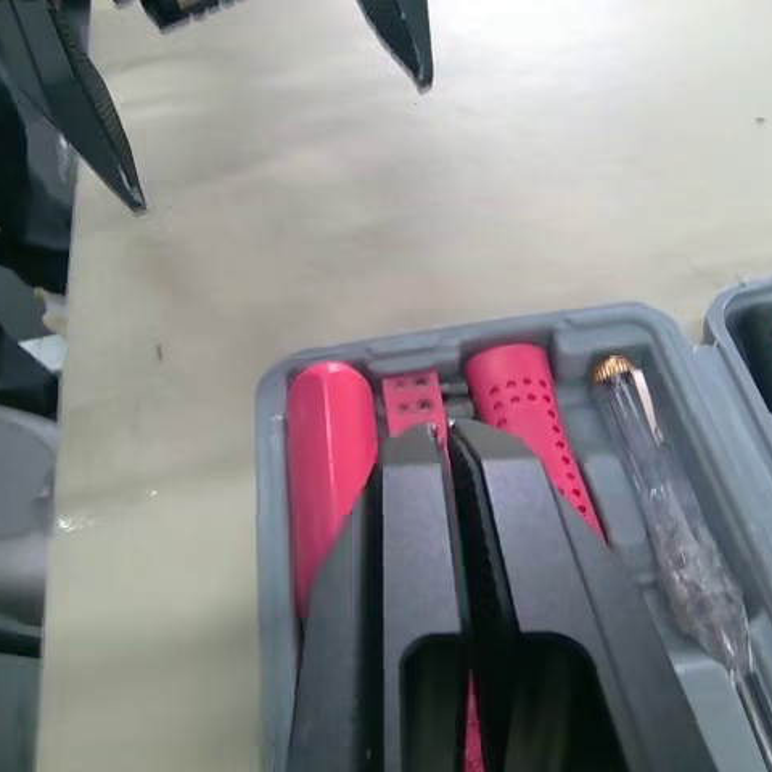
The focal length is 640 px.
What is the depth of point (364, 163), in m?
0.26
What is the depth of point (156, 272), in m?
0.24
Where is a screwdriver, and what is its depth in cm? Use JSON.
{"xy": [697, 583], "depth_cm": 14.6}
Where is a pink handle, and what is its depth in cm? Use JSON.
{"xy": [333, 430], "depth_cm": 16.5}
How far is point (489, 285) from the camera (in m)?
0.22
